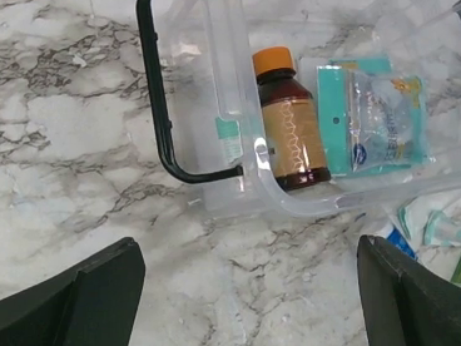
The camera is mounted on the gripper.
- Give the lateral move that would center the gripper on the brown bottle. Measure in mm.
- 19 millimetres to the right
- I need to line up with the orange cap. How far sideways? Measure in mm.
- 9 millimetres to the right
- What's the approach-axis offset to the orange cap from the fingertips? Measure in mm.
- Around 203 millimetres
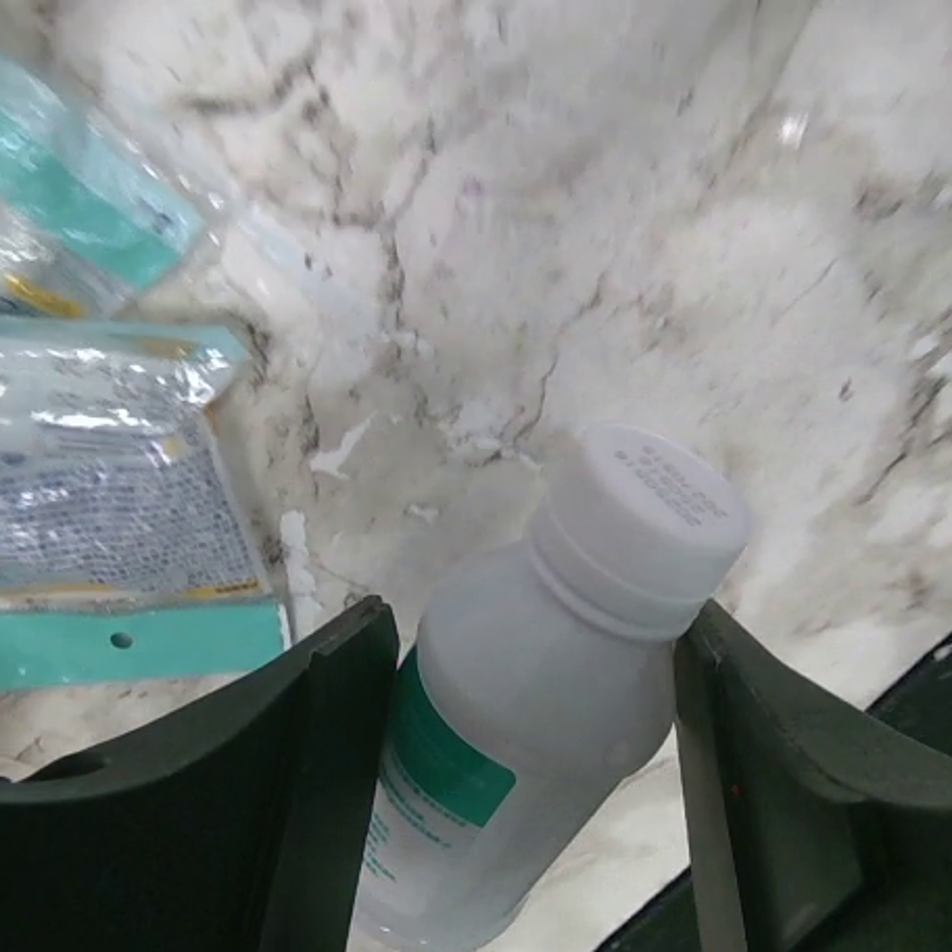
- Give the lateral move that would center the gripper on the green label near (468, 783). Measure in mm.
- 9 millimetres to the left
